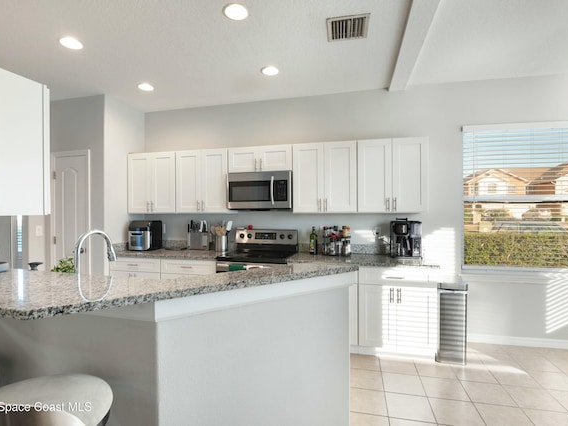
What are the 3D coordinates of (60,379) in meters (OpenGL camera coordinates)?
(-0.74, -0.55, -1.04)

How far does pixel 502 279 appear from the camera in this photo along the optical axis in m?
3.35

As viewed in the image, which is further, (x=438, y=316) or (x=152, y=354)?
(x=438, y=316)

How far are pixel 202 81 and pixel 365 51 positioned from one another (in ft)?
5.48

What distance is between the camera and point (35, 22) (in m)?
2.27

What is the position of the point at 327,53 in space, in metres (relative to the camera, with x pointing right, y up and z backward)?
(0.37, 1.37, -2.75)

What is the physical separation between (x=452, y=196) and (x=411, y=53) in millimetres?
1571

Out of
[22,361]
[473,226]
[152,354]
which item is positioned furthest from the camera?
[473,226]

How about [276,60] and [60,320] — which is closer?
[60,320]

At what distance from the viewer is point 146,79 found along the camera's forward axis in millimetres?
3281

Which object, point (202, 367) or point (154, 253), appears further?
point (154, 253)

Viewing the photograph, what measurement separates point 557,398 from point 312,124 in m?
3.26

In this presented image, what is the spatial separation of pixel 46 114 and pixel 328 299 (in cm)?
172

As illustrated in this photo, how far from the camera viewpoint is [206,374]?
117cm

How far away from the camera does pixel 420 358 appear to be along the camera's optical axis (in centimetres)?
299

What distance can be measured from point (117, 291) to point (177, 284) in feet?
0.64

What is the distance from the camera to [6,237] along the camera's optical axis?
3929 millimetres

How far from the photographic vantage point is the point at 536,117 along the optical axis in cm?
330

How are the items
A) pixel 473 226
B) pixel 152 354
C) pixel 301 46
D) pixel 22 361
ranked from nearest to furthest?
pixel 152 354, pixel 22 361, pixel 301 46, pixel 473 226

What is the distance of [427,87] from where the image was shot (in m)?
3.49

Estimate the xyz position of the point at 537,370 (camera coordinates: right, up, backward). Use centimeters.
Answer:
(217, -135, -278)

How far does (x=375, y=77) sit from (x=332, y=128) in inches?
28.2

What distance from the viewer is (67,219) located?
12.6 feet
